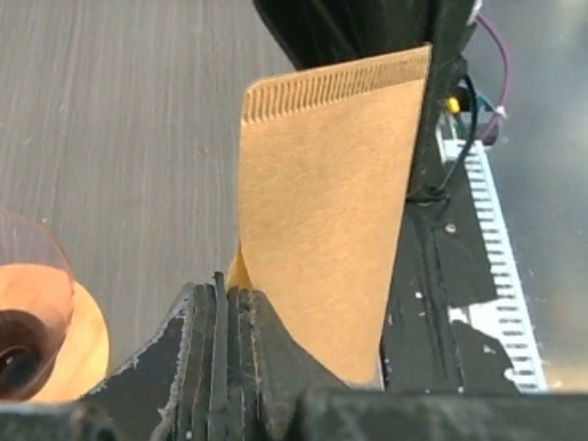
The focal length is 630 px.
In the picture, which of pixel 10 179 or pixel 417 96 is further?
pixel 10 179

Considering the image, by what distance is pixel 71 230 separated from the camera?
54.9 centimetres

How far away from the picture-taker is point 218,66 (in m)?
0.67

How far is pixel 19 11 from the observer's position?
2.243 ft

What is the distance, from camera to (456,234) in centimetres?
58.0

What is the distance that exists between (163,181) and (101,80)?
0.15 metres

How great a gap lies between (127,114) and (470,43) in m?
0.38

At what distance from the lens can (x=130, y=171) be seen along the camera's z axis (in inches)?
23.09

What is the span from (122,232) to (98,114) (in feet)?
0.47

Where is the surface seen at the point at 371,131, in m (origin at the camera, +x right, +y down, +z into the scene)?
(0.018, -0.021, 0.154)

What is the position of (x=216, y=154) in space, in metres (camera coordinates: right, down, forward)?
(-0.076, -0.064, 0.605)

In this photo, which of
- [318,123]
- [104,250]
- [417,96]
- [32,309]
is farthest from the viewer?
[104,250]

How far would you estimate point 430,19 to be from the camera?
16.7 cm

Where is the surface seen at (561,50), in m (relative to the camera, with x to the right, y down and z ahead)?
(0.293, -0.187, 0.715)

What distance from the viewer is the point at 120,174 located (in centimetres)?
58.3

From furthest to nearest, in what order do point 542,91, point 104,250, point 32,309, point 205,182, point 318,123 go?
1. point 542,91
2. point 205,182
3. point 104,250
4. point 32,309
5. point 318,123

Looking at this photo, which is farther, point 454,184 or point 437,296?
point 454,184

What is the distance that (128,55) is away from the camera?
66.3cm

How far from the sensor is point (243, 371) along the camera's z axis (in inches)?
3.62

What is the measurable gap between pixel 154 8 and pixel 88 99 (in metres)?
0.15

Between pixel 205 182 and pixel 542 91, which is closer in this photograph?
pixel 205 182

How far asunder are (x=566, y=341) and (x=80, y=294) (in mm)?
396

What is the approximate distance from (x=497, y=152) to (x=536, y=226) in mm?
85
